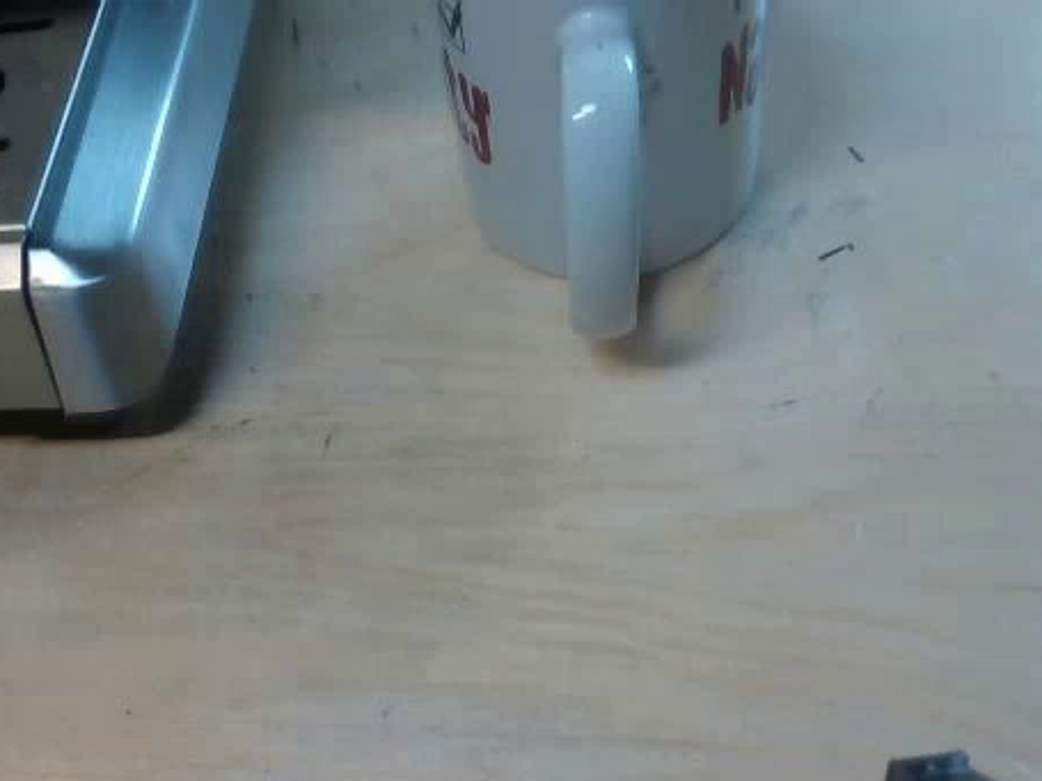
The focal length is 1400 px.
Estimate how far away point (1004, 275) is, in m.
0.354
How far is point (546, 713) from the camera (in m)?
0.308
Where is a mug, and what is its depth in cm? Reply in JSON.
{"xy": [603, 113], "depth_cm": 29.5}
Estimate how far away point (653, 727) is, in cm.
30.2
